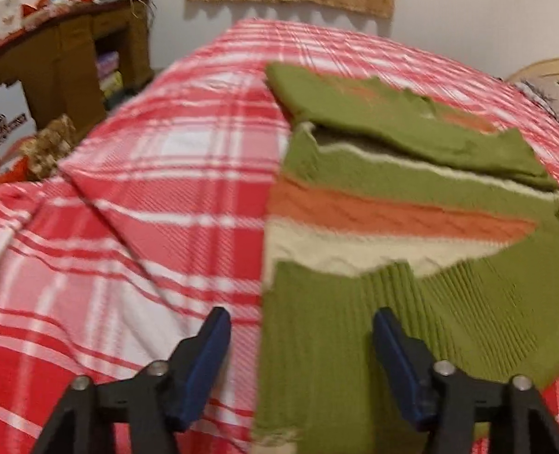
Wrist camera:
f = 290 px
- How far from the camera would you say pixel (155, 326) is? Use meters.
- I'd say 0.120 m.
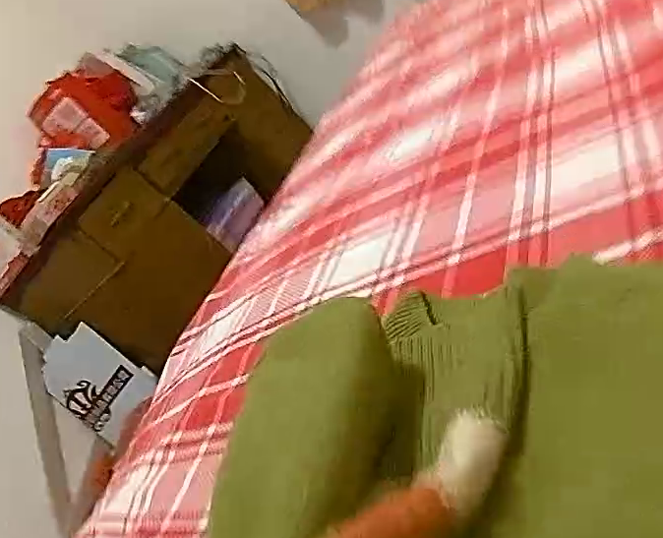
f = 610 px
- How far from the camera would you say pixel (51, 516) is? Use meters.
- I'd say 1.587 m.
